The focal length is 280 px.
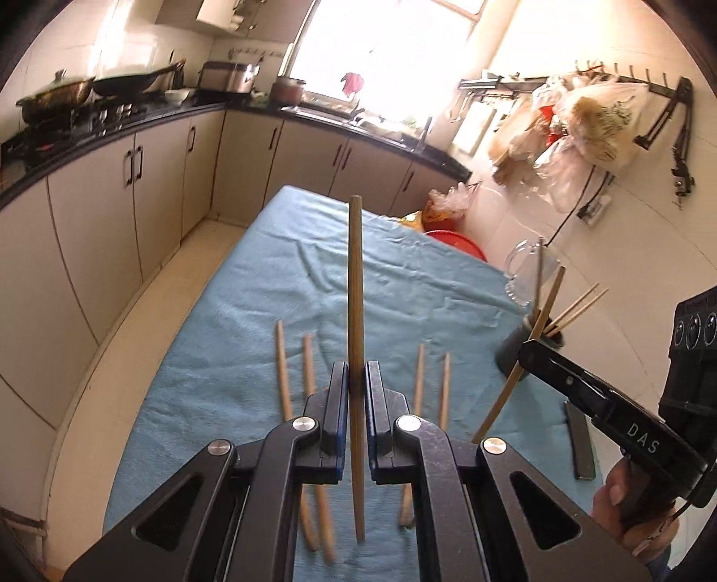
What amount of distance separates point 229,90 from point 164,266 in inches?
39.35

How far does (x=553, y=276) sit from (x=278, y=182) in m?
1.422

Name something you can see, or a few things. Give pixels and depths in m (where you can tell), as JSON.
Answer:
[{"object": "wooden chopstick", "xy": [356, 291]}, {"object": "blue cloth", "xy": [268, 291], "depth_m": 0.330}, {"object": "dark flat strip", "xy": [580, 442]}]

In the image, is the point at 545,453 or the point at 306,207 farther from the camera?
the point at 306,207

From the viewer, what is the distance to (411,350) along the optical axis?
351 millimetres

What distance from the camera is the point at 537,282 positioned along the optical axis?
1.085 feet

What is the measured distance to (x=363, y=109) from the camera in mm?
1454

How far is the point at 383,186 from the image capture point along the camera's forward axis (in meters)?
1.445

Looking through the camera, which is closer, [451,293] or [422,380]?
[422,380]

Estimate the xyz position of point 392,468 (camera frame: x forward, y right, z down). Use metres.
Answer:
(0.064, 0.010, 0.046)

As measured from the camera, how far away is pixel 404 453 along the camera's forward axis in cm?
7.0

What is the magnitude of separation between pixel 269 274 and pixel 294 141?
1255 mm

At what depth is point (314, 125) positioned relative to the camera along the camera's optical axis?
1.229 metres

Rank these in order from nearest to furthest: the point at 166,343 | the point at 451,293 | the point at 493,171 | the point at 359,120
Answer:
the point at 451,293
the point at 166,343
the point at 493,171
the point at 359,120

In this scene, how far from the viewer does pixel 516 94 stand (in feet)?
3.085

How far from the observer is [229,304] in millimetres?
291

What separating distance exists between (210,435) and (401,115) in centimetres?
208.3

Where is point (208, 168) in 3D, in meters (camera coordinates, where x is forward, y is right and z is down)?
(1.257, -0.830, -0.731)
